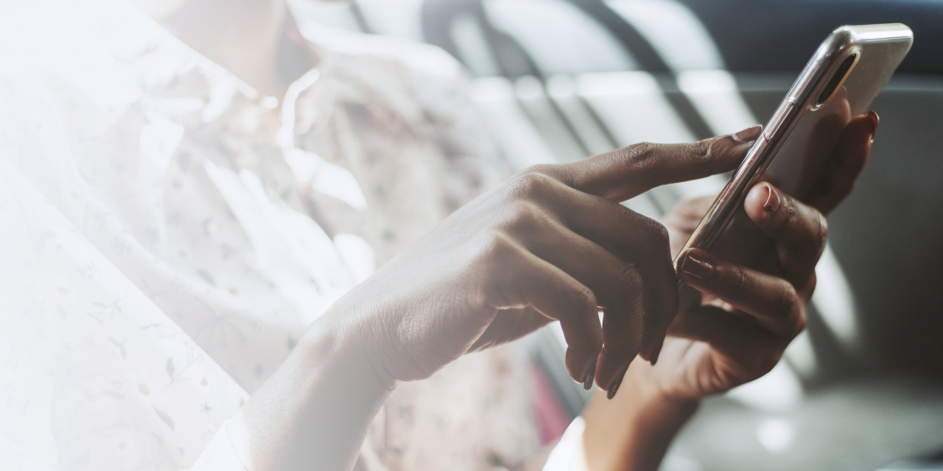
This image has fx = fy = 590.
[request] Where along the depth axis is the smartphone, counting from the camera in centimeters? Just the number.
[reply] 22.4
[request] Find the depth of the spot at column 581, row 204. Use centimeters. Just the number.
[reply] 18.6
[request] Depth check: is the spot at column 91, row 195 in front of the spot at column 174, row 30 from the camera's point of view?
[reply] yep
